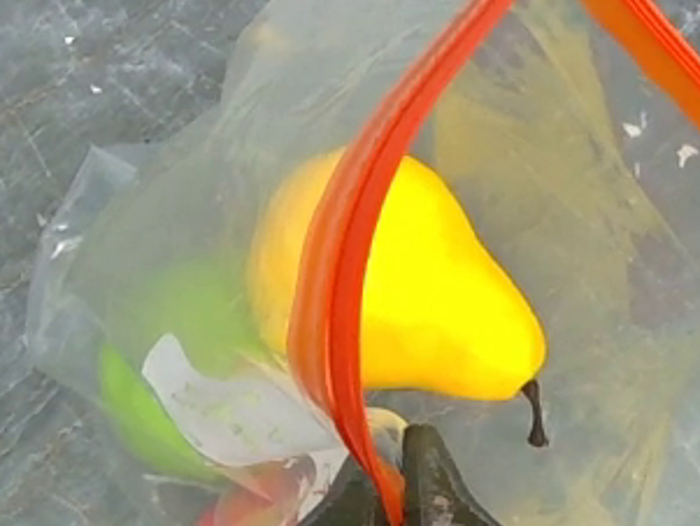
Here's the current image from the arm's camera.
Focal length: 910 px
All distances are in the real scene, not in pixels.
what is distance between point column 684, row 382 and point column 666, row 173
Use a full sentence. The vector from point column 684, row 382 to point column 666, row 173 has a length of 3.4 inches.
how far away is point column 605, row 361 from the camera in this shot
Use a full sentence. From the lens, point column 605, row 361 is about 14.0 inches away.
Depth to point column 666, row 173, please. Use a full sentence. The range from the camera to point column 666, row 173 is 14.5 inches.
